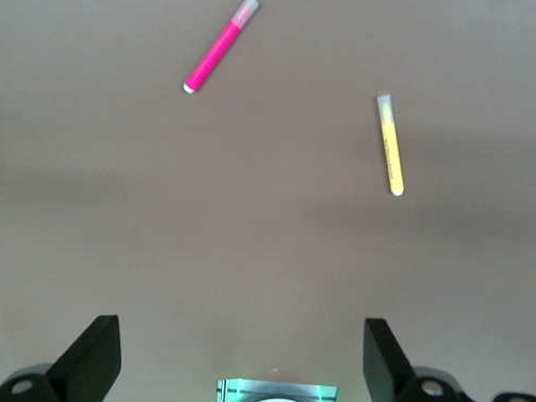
Q: Would you say the end effector should go up or down, in its camera view, to point directly at the yellow pen at (384, 101)?
A: Up.
Q: You're looking through the wrist camera. How would you move to aim straight at the magenta-pink pen at (232, 30)? Roughly is fine.
A: Left 35 millimeters and up 192 millimeters.
Q: In order to align with the yellow pen at (384, 101), should the arm translate left or right?
A: Right.
Q: What is the depth gap between the gripper fingertips and the yellow pen at (384, 101), along the approach direction only? Roughly is fine.
A: 360 millimeters.
